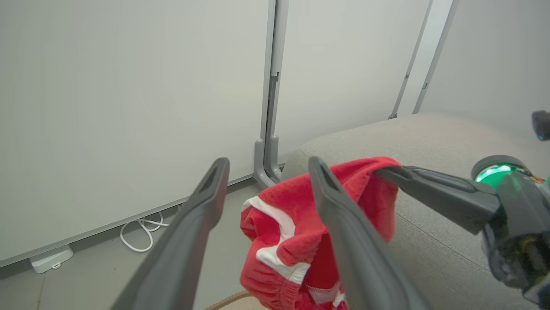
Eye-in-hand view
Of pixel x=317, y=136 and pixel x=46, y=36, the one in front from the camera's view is pixel x=46, y=36.
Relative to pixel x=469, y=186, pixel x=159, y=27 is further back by 0.369 m.
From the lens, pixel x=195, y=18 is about 0.544 m away.
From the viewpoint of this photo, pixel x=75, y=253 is 0.609 m away.
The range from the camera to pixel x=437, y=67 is 1.197 m.
